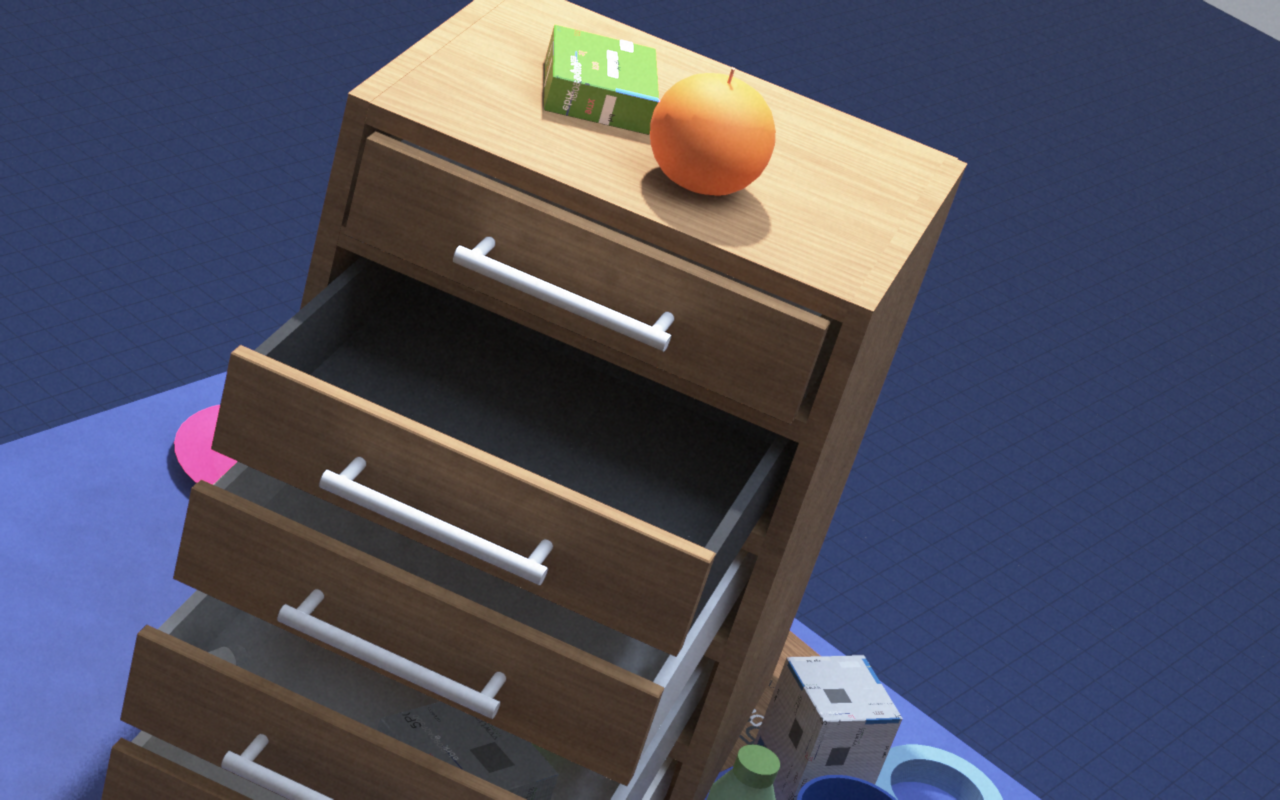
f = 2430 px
Relative to the camera, is pixel (103, 145) nearer than pixel (730, 755)? Reply YES or NO.
Answer:
NO
The box at (827, 722) — depth? Use meters.
Answer:
roughly 1.72 m
I need to know which is nearer the camera, pixel (395, 734) or pixel (158, 614).
Answer:
pixel (395, 734)
camera to pixel (796, 510) distance pls
Use meters.
Answer:
roughly 1.57 m
Can you tell how far pixel (210, 748) is from the camera? Use meters.
Answer:
roughly 1.53 m
